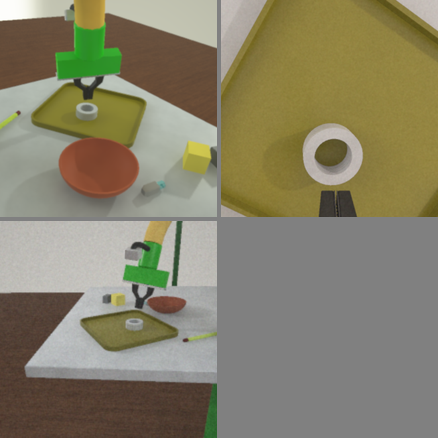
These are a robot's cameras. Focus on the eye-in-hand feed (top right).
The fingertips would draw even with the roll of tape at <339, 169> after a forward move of 4.3 cm.
